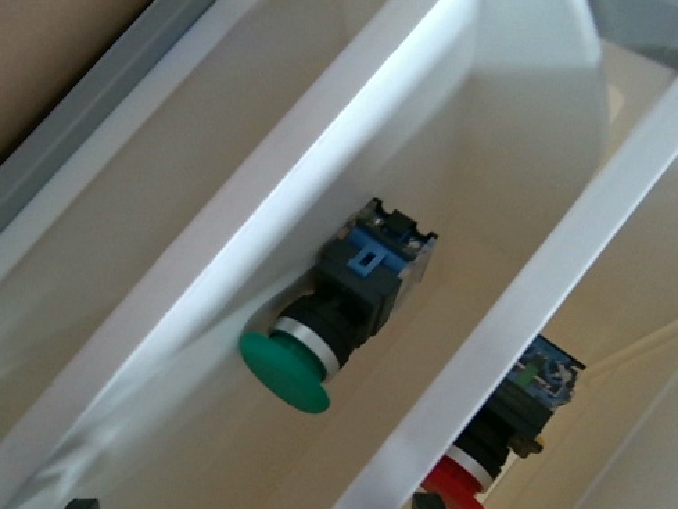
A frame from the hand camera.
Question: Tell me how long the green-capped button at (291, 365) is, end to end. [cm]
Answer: 4.0

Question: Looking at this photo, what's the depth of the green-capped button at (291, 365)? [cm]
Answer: 18.9

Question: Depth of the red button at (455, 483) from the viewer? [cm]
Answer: 23.0

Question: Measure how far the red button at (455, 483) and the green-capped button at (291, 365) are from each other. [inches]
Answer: 3.9

